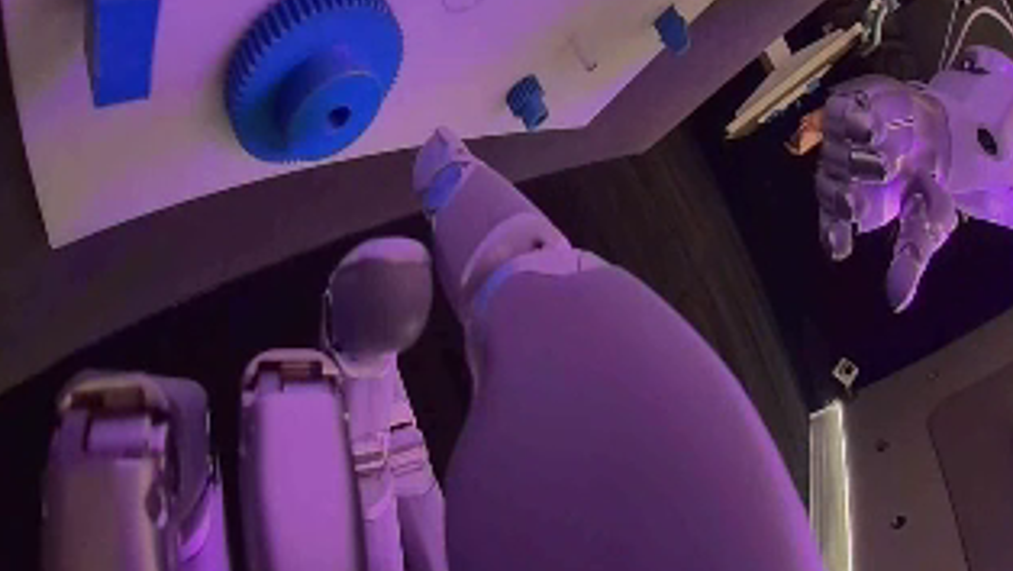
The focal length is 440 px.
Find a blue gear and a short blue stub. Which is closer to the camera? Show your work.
Blue gear: pixel (311, 72), depth ≈ 10.9 cm
Short blue stub: pixel (124, 72), depth ≈ 5.9 cm
Depths: 5.9 < 10.9
Closer: short blue stub
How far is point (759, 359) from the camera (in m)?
1.799
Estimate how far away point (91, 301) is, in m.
0.146
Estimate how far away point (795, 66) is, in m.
1.153
